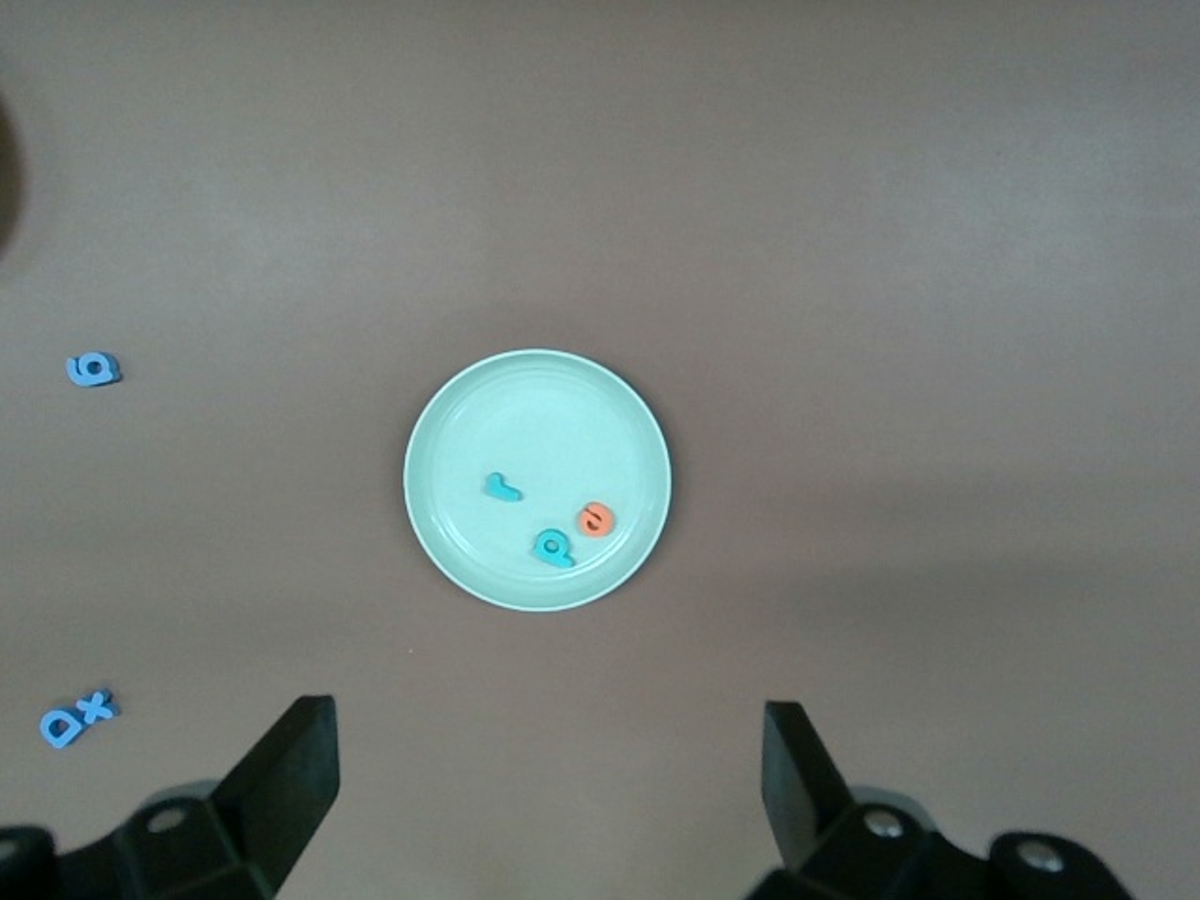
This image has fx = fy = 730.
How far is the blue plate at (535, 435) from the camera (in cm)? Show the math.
Actual size ≈ 19.9 cm
Opposite edges: (443, 386), (630, 573)
Size in pixels = √((630 − 443)² + (573 − 386)²) = 264 px
Depth = focal length × actual size / size in pixels = 730 × 19.9 / 264 = 55.0 cm
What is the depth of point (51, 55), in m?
0.52
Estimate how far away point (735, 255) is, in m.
0.54
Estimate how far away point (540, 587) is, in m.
0.57
